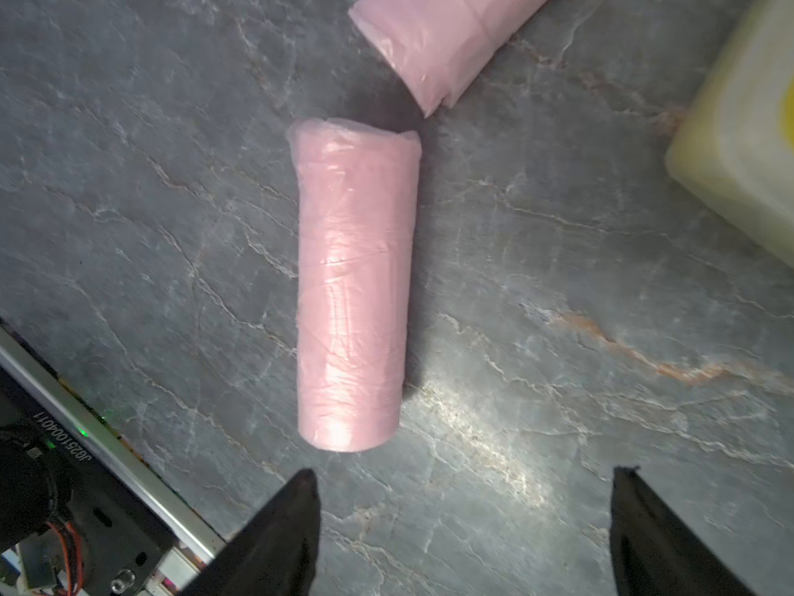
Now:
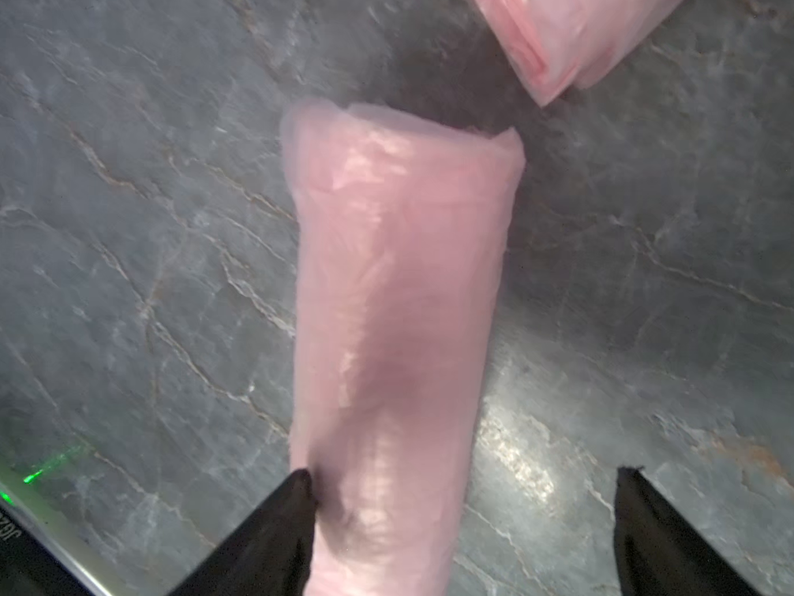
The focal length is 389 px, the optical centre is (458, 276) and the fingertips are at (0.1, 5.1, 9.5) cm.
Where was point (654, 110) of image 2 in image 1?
[495, 117]
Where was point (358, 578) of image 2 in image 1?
[341, 389]
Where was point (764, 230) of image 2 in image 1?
[565, 181]
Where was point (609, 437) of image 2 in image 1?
[495, 322]
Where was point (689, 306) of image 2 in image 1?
[530, 231]
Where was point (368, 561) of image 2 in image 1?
[347, 375]
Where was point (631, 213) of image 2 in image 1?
[490, 178]
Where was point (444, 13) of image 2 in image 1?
[374, 71]
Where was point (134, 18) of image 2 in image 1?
[190, 84]
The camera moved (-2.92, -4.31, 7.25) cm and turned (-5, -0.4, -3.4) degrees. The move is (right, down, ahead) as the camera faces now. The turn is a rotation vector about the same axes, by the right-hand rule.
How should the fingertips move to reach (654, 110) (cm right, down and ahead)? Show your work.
Match in image 1: (495, 117)
Lens distortion: small
Corrected for the turn = (495, 117) rotated by (5, 0.4, 3.4) degrees = (510, 78)
Disparity in x = 510 - 654 = -144 px
Pixels from centre = 510 - 458 = 52 px
Depth = (focal length * move right - pixels from centre * move ahead) / disparity = (389 * (-2.92) - 52 * 7.25) / (-144) = (-1135.88 - 377) / (-144) = -1512.88 / (-144) = 10.5 cm
Right of the camera: about 5.2 cm
Down from the camera: about -4.2 cm
From the fingertips = (right, down, depth) - fingertips = (5.2, -4.2, 10.5) - (0.1, 5.1, 9.5) = (5.1, -9.3, 1.0) cm
Between the fingers? no
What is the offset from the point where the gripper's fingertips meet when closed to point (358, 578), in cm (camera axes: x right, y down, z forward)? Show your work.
Match in image 1: (341, 389)
Lens distortion: small
Corrected for the turn = (341, 389) rotated by (5, 0.4, 3.4) degrees = (341, 346)
Disparity in y = 346 - 578 = -232 px
Pixels from centre = 346 - 276 = 70 px
Depth = (focal length * move down - pixels from centre * move ahead) / disparity = (389 * (-4.31) - 70 * 7.25) / (-232) = (-1676.59 - 507.5) / (-232) = -2184.09 / (-232) = 9.4 cm
Right of the camera: about -2.4 cm
Down from the camera: about 6.9 cm
From the fingertips = (right, down, depth) - fingertips = (-2.4, 6.9, 9.4) - (0.1, 5.1, 9.5) = (-2.5, 1.8, -0.1) cm
Between the fingers? maybe
